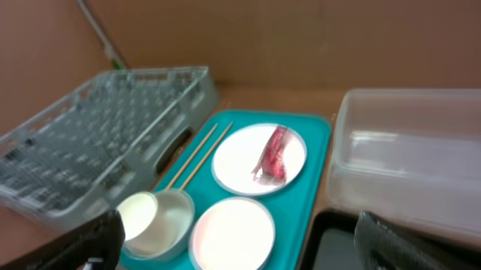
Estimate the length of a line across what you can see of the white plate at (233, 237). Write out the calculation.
Actual size ≈ 12.1 cm
Edges: (192, 233), (274, 233)
Apparent size = 274 − 192 = 82 px
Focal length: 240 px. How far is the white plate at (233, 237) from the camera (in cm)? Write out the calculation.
Depth = focal length × actual size ÷ apparent size = 240 × 12.1 ÷ 82 = 35.4 cm
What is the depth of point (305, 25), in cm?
57.0
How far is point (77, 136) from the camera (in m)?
0.71
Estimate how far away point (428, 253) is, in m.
0.06
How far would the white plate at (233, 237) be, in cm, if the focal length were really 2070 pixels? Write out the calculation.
Depth = focal length × actual size ÷ apparent size = 2070 × 12.1 ÷ 82 = 305.5 cm
